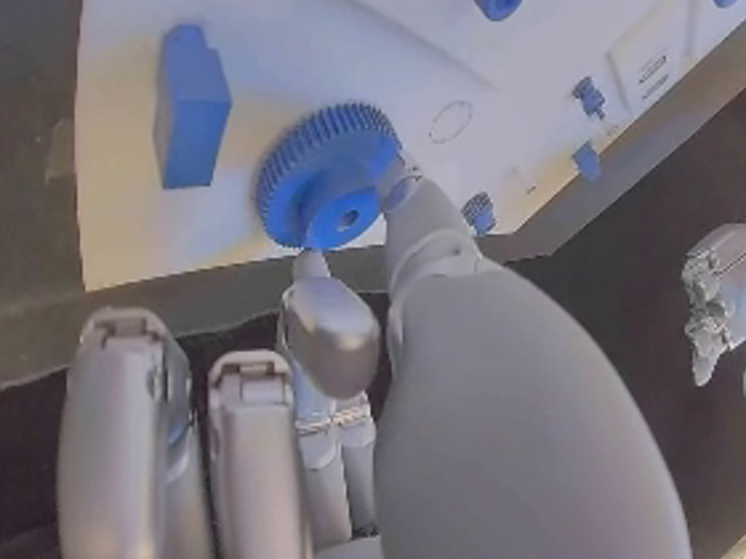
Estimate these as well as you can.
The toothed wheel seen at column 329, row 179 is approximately six centimetres in width.
